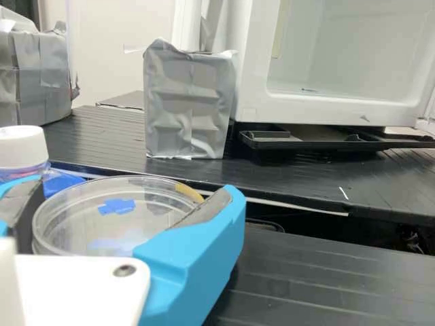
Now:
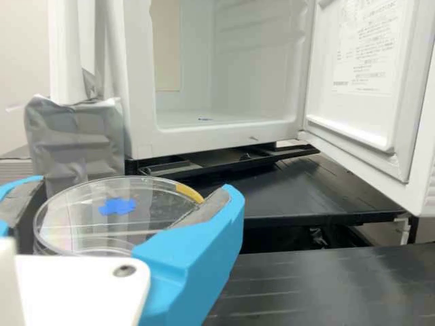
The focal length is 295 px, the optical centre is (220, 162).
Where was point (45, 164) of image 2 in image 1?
[156, 112]
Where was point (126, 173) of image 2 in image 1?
[227, 134]
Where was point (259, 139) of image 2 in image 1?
[370, 121]
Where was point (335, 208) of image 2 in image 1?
out of view
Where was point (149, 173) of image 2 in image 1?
[251, 137]
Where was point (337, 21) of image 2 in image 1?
out of view
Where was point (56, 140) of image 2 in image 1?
[169, 88]
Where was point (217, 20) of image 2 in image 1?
out of view
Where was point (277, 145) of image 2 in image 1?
[386, 131]
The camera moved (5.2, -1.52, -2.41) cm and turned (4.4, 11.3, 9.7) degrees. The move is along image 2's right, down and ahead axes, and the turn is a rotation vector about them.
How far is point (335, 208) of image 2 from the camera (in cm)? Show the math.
Match in image 1: out of view, so can't triangulate
Depth ≈ 32.5 cm
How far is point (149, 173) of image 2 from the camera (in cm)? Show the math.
Match in image 1: (251, 137)
Lens distortion: small
Without the rotation = (251, 137) rotated by (-4.4, -11.3, -9.7) degrees = (190, 160)
Shift in x = 190 - 149 = 41 px
Pixels from centre = 190 - 220 = -30 px
Depth = (focal length * move right - pixels from centre * move ahead) / shift = (295 * 5.2 - (-30) * (-2.41)) / 41 = (1534 - 72.3) / 41 = 1461.7 / 41 = 35.7 cm
